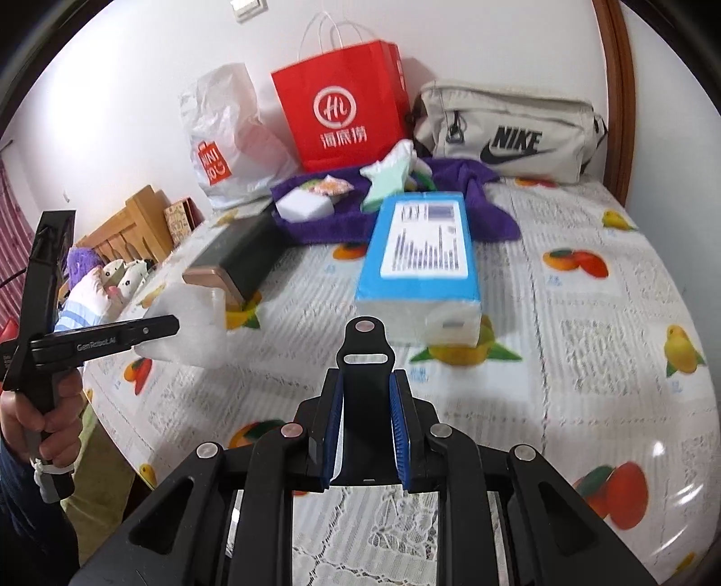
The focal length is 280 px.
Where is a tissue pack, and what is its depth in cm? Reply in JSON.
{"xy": [419, 279], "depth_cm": 19.3}
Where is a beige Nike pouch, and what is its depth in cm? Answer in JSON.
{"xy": [524, 133], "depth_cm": 34.4}
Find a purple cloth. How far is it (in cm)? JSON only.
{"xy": [464, 176], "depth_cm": 34.5}
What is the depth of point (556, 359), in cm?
18.0
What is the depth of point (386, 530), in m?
0.13
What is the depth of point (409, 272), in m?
0.20
